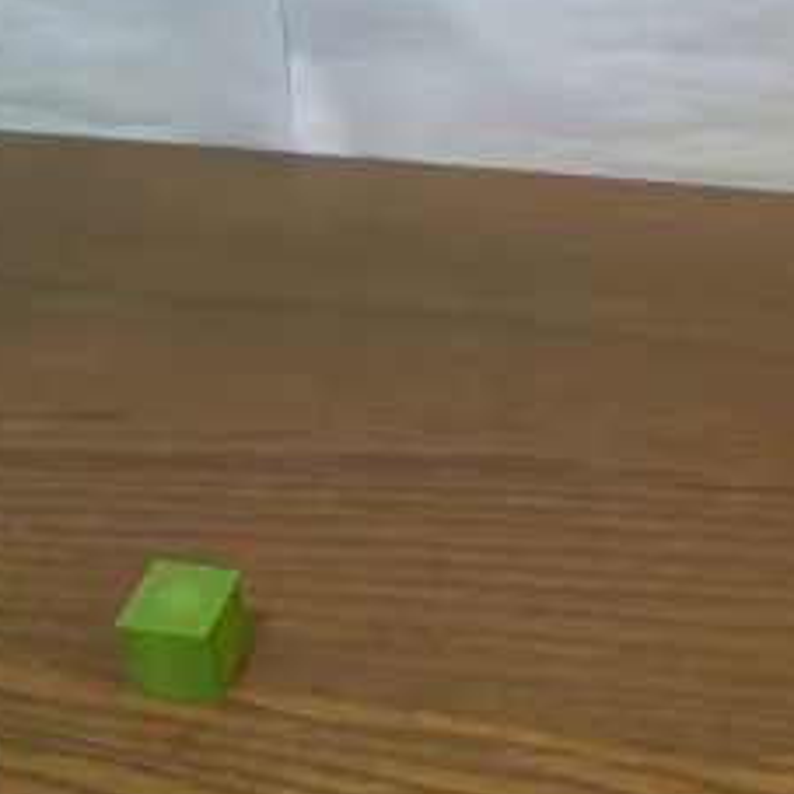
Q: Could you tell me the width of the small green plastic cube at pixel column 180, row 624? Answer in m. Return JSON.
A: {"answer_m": 0.035}
